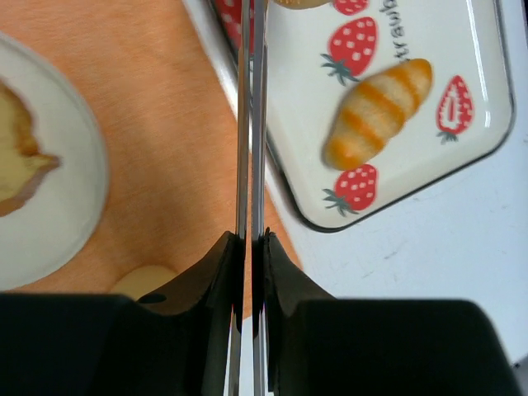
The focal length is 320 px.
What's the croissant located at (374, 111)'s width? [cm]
5.8 cm
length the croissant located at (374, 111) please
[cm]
13.0 cm
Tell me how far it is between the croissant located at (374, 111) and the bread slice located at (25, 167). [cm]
28.3 cm
